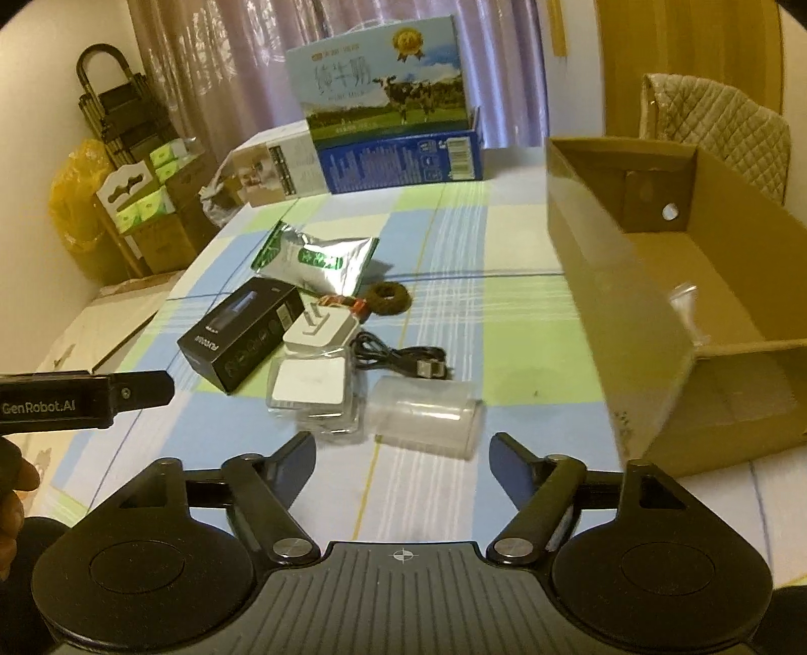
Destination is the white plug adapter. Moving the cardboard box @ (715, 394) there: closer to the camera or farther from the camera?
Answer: farther
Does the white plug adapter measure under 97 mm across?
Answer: yes
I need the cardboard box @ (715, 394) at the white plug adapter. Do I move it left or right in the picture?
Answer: left
